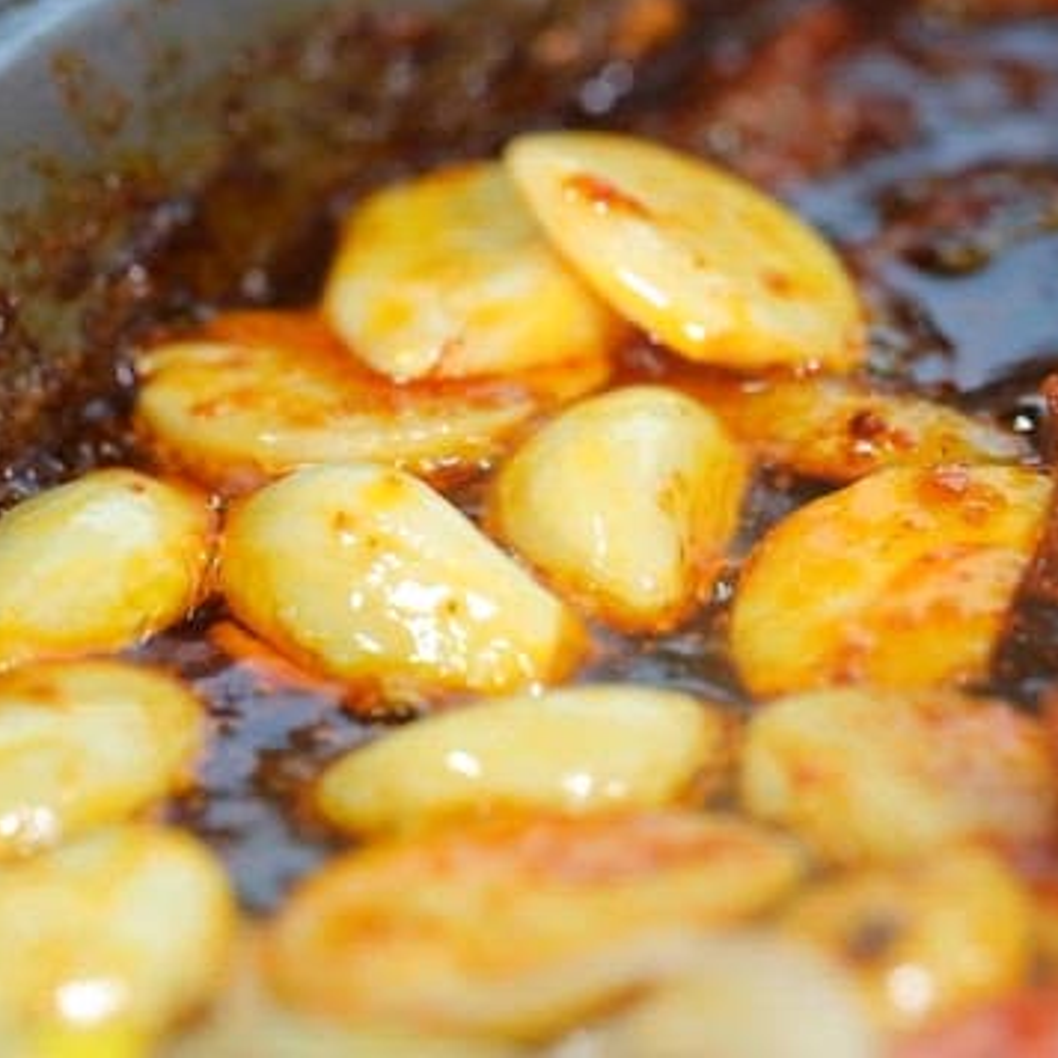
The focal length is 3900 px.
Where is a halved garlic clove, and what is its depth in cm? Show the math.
Location: (515, 919)
Opposite edges: (265, 961), (794, 860)
Span in the image = √((794 - 265)² + (961 - 860)²) = 539 px
Real span ≈ 3.0 cm
Distance from the camera = focal length × real span / span in the image = 3900 × 3.0 / 539 = 21.7 cm
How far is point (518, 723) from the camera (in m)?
0.23
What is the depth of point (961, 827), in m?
0.22
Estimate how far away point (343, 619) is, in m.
0.25
